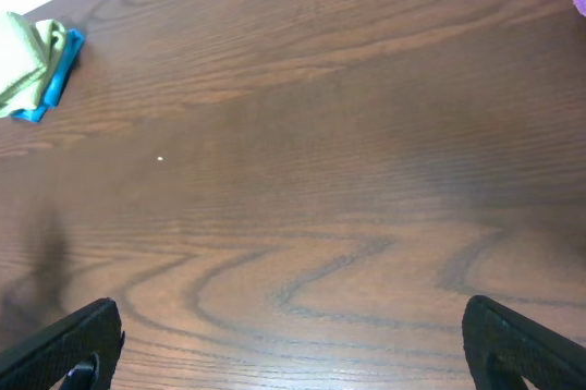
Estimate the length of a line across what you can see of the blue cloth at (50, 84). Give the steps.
Actual size ≈ 16.1 cm
Edges: (27, 119), (83, 37)
Size in pixels = √((83 − 27)² + (119 − 37)²) = 99 px
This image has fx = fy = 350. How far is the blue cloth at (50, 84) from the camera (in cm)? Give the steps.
Distance = focal length × actual size ÷ size in pixels = 350 × 16.1 ÷ 99 = 56.9 cm
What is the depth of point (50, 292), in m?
0.44
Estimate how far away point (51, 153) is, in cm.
52.6
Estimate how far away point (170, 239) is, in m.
0.38
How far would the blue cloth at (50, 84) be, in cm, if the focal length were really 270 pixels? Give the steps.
Distance = focal length × actual size ÷ size in pixels = 270 × 16.1 ÷ 99 = 43.9 cm
